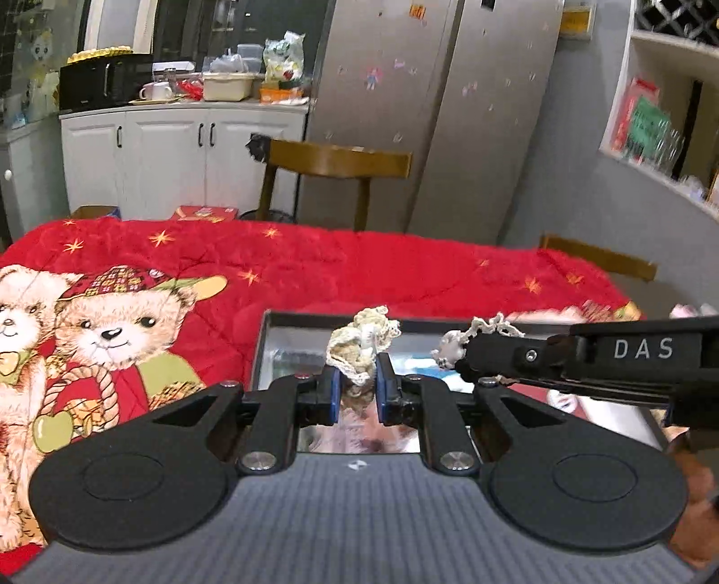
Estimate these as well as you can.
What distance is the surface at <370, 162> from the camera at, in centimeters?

Estimated at 89.8 cm.

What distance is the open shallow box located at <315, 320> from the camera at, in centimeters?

Estimated at 24.1 cm.

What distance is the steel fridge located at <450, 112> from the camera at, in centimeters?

Estimated at 113.8 cm.

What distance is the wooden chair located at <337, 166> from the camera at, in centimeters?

Estimated at 90.6 cm.

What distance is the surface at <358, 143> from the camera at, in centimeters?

Estimated at 116.8 cm.

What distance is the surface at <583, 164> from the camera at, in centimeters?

Estimated at 105.6 cm.

